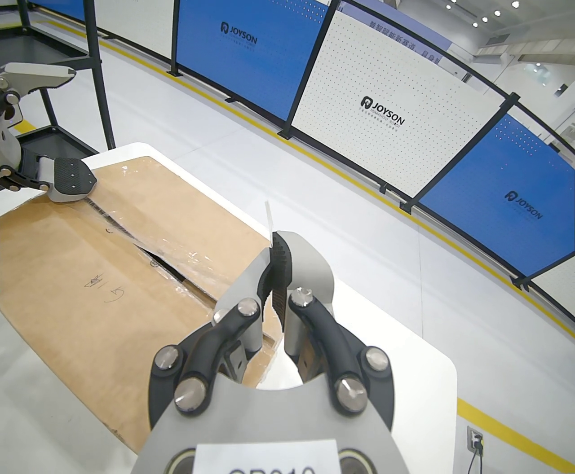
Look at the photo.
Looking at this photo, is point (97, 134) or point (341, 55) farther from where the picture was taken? point (341, 55)
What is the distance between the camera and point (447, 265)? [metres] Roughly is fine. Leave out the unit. 1.8
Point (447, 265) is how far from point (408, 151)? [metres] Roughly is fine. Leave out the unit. 1.1
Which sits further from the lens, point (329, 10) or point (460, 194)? point (460, 194)
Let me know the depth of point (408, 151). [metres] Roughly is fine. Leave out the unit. 1.9
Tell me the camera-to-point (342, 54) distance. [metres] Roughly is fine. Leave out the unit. 1.6
